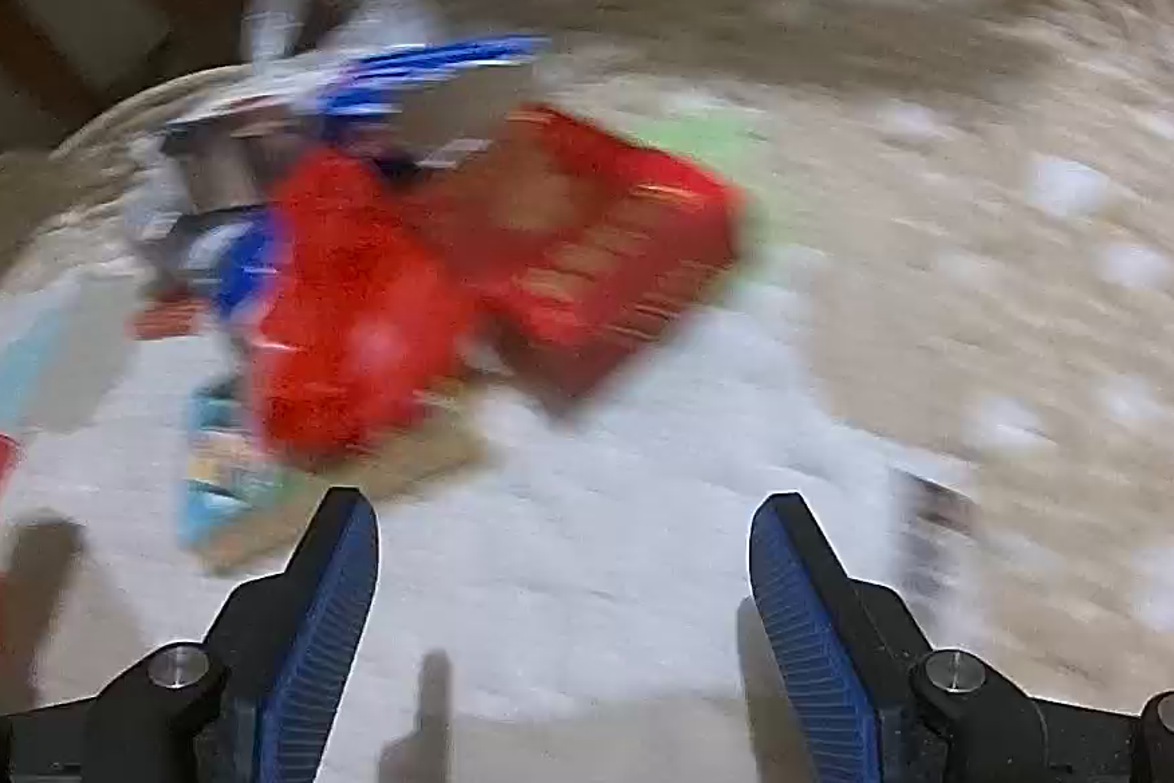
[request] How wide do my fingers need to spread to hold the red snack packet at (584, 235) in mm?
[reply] roughly 56 mm
